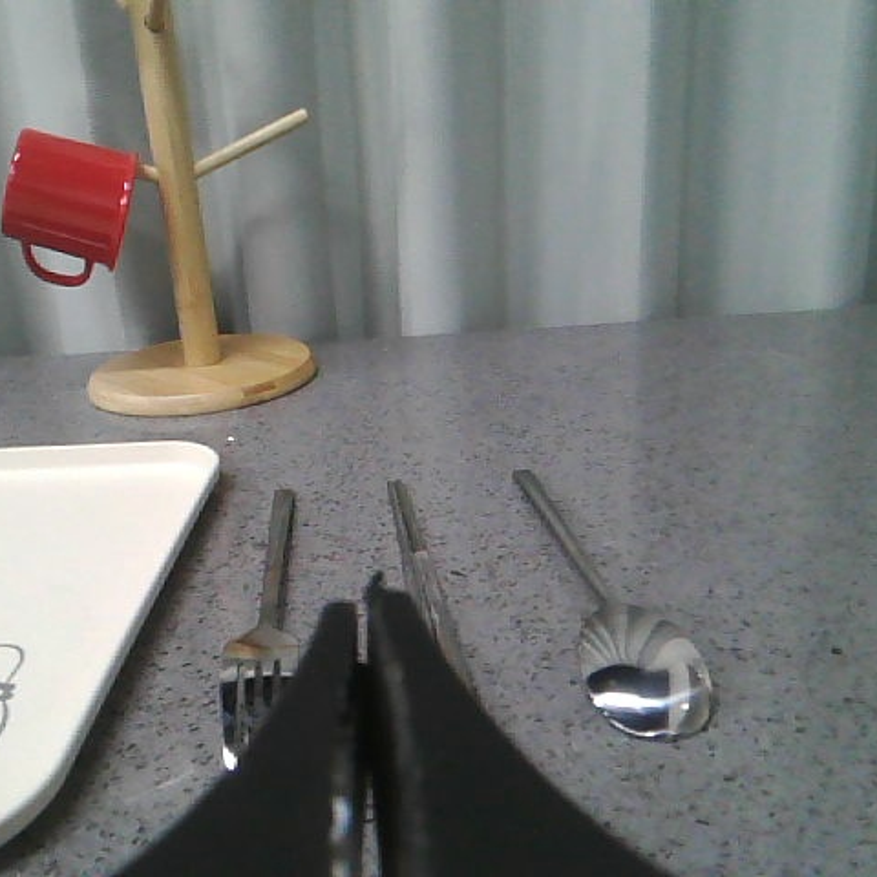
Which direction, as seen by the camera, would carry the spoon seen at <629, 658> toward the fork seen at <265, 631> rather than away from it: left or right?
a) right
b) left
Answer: b)
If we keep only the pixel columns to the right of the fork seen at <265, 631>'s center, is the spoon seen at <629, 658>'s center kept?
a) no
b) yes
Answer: b)
